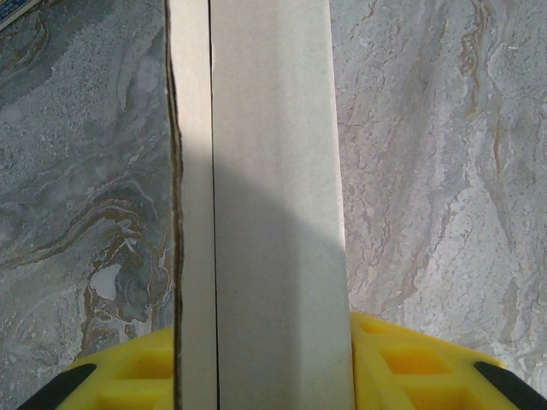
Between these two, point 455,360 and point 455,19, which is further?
point 455,19

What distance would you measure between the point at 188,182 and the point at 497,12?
24.4 cm

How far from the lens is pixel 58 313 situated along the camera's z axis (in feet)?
0.664

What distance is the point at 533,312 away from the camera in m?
0.190

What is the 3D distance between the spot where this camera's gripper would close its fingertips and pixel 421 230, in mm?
136

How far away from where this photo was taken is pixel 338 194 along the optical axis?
0.234ft

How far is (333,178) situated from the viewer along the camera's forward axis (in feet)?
0.234

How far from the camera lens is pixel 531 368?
187 millimetres

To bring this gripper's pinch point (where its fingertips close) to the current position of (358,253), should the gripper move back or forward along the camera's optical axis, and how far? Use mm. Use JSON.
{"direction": "forward", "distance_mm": 105}

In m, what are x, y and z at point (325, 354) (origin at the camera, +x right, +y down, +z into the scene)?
(0.010, 0.030, 0.068)

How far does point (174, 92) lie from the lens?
0.062 meters

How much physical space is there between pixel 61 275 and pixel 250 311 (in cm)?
18.8

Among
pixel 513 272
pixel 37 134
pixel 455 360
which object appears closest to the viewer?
pixel 455 360

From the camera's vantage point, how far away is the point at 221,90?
0.072m

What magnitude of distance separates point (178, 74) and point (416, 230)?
0.566 ft

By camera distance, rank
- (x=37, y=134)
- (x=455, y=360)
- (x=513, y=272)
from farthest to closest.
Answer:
(x=37, y=134) → (x=513, y=272) → (x=455, y=360)

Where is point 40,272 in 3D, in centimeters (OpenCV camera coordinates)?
(-14.7, 4.1, 20.6)

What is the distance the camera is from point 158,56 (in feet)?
0.712

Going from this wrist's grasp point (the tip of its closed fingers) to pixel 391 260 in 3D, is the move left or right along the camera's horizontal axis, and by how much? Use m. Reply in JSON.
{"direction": "right", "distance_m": 0.066}

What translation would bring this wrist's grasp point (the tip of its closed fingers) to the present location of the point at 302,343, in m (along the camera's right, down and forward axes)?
(0.004, -0.007, -0.025)

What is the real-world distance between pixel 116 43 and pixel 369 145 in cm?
17.8

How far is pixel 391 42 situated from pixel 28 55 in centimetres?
23.9

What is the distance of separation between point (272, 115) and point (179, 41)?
2.3cm

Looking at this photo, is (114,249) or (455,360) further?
(114,249)

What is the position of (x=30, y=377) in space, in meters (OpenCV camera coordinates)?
(-0.148, 0.103, 0.199)

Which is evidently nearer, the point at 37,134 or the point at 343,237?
the point at 343,237

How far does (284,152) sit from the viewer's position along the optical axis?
0.235 ft
